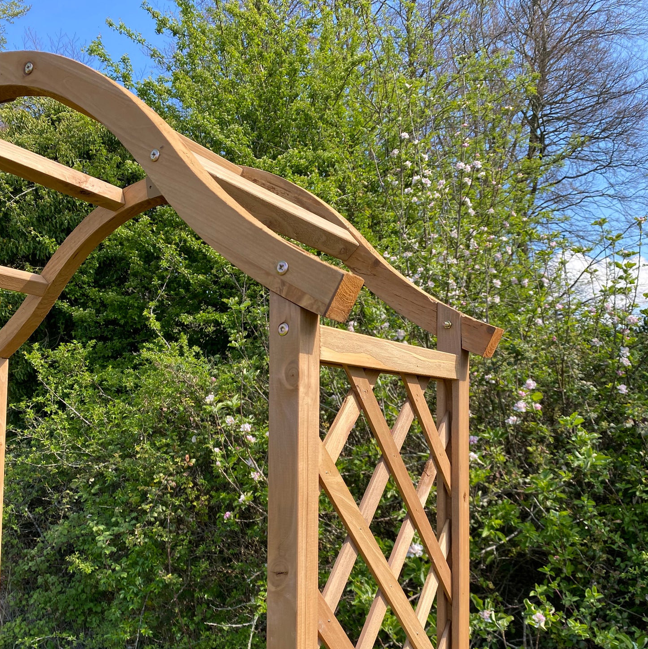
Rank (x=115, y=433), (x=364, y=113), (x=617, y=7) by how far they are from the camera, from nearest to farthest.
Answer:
(x=115, y=433) → (x=364, y=113) → (x=617, y=7)

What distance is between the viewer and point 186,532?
358cm

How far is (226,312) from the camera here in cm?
536

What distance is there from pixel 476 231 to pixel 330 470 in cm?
284

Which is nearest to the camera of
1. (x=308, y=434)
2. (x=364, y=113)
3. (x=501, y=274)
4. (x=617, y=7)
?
(x=308, y=434)

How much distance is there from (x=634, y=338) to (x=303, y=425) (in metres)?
2.51

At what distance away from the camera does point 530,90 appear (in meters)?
4.71

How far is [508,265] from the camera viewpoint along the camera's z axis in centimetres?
379

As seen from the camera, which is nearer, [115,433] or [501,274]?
[501,274]

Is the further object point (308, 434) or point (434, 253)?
point (434, 253)

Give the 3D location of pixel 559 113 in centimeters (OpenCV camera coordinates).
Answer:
(356, -319, 872)

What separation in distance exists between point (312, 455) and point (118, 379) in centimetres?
442

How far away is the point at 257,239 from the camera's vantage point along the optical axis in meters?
1.09

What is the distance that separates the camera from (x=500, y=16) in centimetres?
849

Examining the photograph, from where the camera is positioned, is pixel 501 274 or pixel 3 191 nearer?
pixel 501 274

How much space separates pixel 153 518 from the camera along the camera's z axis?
369 cm

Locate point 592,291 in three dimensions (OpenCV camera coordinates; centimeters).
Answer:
(179, -22, 385)

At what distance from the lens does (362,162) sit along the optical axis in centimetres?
543

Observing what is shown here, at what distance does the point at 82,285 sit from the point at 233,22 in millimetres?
3367

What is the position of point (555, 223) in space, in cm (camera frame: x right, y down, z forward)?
(334, -145, 832)

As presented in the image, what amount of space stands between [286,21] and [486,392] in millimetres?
5288

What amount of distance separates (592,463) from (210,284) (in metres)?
3.85

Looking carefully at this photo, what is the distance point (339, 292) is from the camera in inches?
40.1
